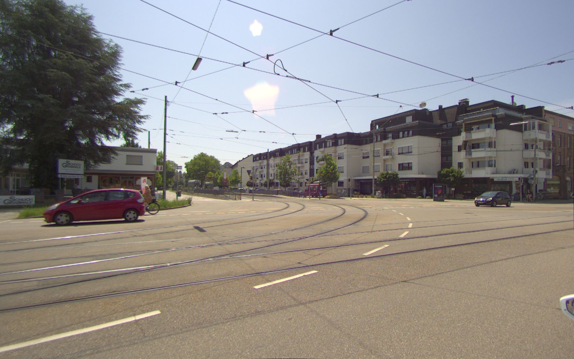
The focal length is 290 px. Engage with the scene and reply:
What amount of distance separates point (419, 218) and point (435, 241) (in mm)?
6475

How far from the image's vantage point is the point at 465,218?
14983 mm

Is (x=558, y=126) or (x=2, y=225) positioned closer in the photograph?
(x=2, y=225)

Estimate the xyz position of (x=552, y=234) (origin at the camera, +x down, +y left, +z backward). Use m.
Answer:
(1.73, -9.05, -10.12)

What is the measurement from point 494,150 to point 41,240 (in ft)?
172

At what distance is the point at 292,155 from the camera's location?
77115mm

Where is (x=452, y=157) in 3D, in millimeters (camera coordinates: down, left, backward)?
(-3988, -27615, -49892)

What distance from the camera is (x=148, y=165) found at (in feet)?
146

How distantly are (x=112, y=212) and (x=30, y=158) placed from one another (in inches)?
840

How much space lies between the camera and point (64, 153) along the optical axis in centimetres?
2738

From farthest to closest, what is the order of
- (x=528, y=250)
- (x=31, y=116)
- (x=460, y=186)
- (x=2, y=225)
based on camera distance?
(x=460, y=186) → (x=31, y=116) → (x=2, y=225) → (x=528, y=250)

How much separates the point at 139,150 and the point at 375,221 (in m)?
41.0

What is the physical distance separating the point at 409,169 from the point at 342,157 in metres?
14.1

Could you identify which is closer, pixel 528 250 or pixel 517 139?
pixel 528 250

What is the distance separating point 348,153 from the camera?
197ft

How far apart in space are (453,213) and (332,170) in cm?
3329

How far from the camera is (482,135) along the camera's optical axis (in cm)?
4481

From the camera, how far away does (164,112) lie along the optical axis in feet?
111

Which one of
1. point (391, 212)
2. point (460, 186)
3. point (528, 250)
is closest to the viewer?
point (528, 250)

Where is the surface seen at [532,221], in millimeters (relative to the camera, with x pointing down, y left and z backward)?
(1788, -11319, -13694)

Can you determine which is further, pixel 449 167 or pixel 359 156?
pixel 359 156

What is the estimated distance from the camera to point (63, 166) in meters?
26.5

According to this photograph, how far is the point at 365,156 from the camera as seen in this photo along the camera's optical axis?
59.5 metres
